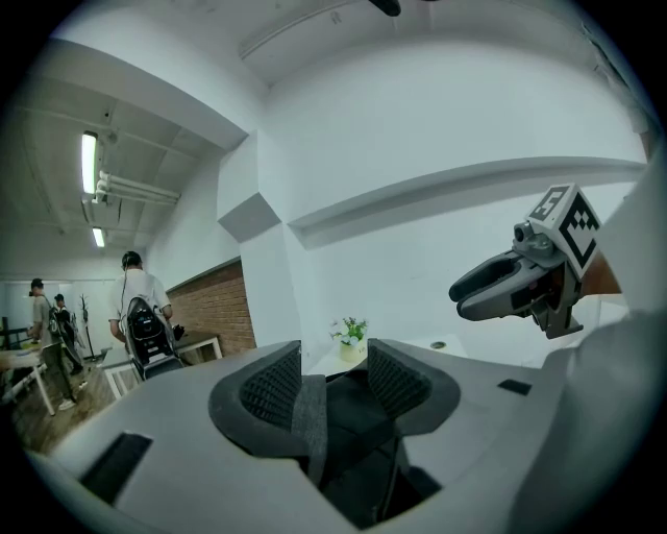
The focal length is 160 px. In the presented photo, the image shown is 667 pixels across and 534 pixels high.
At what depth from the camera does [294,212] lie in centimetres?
89.4

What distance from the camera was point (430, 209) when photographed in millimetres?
752

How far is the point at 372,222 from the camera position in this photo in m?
0.88

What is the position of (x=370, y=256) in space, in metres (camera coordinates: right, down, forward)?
(0.206, -0.043, 0.886)

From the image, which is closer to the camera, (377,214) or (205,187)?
(377,214)

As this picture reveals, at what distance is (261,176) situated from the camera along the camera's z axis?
77.4 centimetres

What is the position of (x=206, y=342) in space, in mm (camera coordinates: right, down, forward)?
(-1525, 948, 1470)

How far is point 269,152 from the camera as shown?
878 millimetres

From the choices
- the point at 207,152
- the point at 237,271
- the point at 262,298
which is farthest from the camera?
the point at 207,152

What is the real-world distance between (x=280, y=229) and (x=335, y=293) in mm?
505

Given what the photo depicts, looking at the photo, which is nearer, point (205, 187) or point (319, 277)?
point (319, 277)

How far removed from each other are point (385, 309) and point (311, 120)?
1350mm

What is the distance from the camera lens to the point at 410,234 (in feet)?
2.63

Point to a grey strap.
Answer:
(309, 417)

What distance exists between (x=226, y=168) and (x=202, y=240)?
1.01m

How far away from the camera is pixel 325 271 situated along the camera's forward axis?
3.263 ft

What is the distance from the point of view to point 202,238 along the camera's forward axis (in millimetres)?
1485

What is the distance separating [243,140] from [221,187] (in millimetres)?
378
